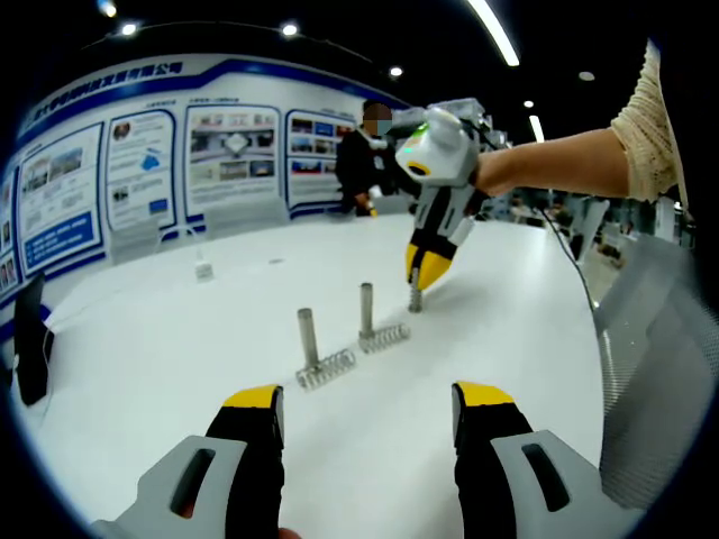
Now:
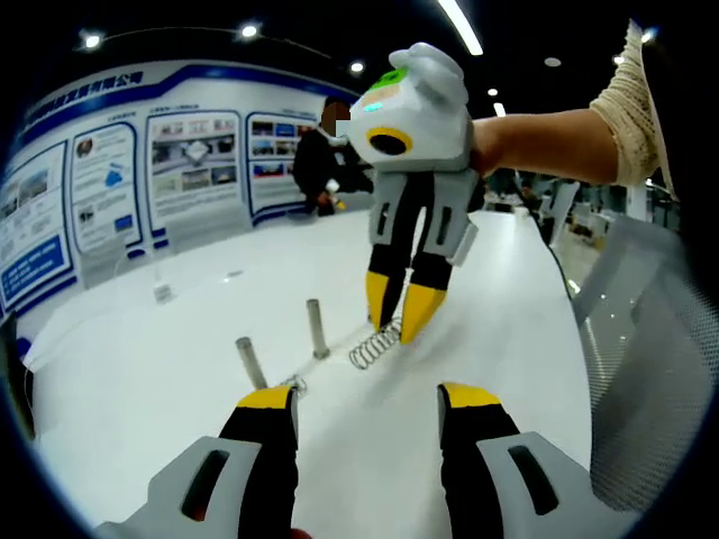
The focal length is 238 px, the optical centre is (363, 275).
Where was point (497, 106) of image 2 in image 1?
[532, 118]
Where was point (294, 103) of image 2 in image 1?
[334, 104]
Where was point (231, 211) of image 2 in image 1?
[268, 204]
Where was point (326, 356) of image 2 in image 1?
[370, 337]
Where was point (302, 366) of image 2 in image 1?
[348, 343]
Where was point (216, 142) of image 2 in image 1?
[255, 136]
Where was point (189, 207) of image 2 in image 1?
[225, 196]
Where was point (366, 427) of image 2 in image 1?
[406, 397]
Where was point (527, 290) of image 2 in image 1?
[552, 298]
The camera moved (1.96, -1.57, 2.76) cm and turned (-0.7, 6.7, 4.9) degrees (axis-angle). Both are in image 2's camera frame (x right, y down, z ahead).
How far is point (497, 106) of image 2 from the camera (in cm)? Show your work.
Match in image 1: (532, 118)
Lens distortion: too large to triangulate
Depth ≈ 295.6 cm
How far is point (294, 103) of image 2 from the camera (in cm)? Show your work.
Match in image 1: (334, 104)
Lens distortion: too large to triangulate
Depth ≈ 212.0 cm
